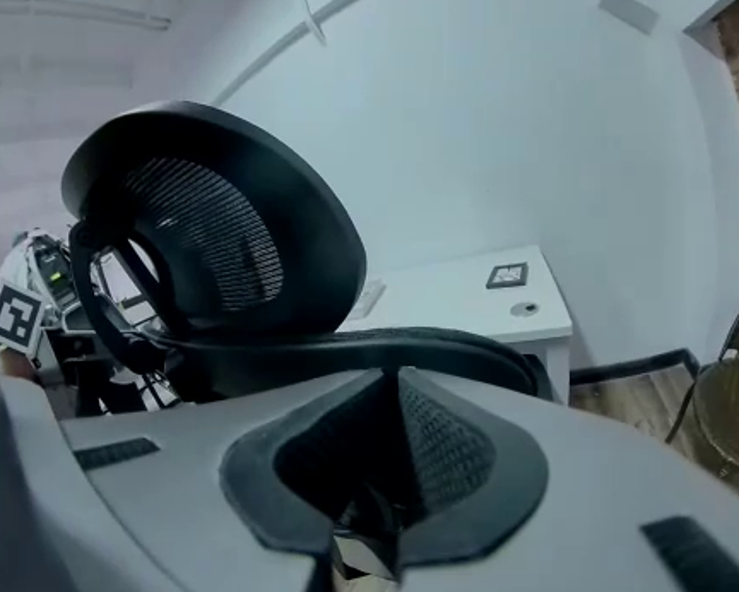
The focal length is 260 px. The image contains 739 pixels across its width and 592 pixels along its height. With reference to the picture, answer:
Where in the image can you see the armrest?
(356,351)

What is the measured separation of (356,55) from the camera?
88.7 centimetres

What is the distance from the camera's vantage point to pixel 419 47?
2.502 ft

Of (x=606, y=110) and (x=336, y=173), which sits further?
(x=336, y=173)

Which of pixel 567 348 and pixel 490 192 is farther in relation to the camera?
pixel 490 192

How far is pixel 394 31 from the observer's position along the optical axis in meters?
0.767

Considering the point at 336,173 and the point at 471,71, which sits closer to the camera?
the point at 471,71

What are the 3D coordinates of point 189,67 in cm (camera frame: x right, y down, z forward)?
(-153.6, -173.6, 134.9)

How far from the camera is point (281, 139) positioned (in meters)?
1.268

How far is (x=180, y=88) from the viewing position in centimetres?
147.2

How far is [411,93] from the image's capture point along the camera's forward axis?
875mm

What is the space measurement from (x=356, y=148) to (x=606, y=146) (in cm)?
109.1

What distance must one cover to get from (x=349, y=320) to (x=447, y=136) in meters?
0.831

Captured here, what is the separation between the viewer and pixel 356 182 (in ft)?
3.857

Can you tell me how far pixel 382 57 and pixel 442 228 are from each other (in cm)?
84.7

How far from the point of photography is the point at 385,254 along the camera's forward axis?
1272mm

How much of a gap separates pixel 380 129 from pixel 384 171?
201 mm

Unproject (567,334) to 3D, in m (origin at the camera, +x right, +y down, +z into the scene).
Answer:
(0.396, 0.095, 0.450)
